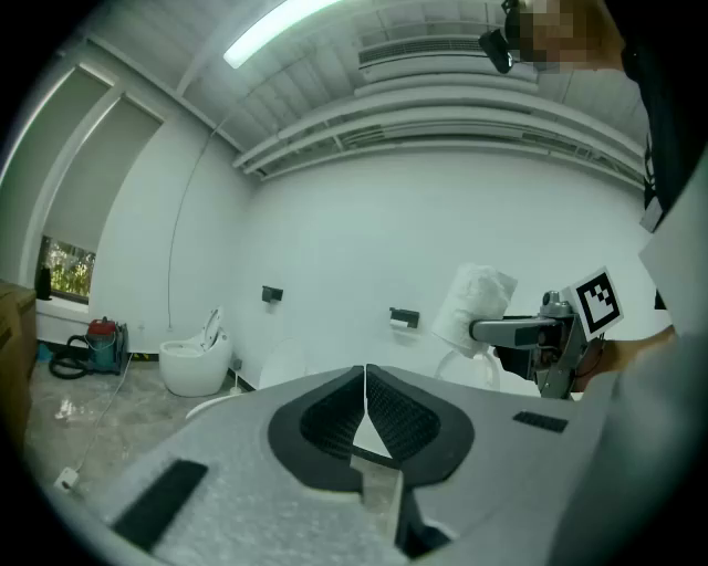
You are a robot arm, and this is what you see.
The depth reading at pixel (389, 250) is 3.7 ft.
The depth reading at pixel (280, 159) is 6.4 ft.
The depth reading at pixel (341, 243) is 4.3 ft.
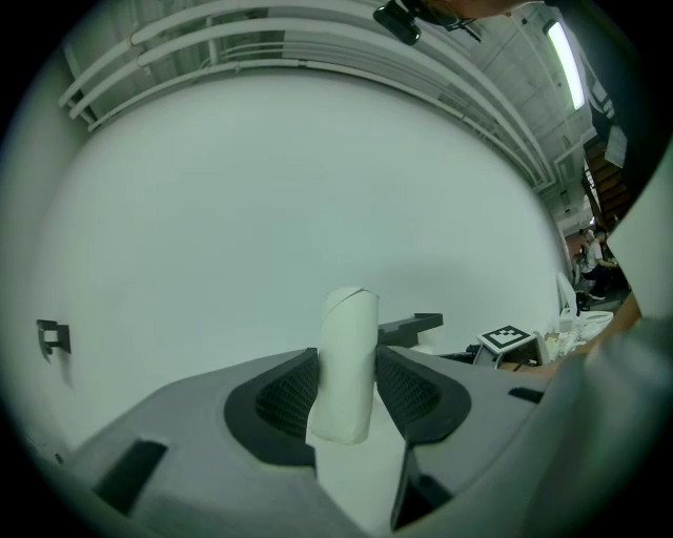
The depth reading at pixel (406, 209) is 1.4 ft.
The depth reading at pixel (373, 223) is 1.3 ft.
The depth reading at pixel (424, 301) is 1.2 ft.
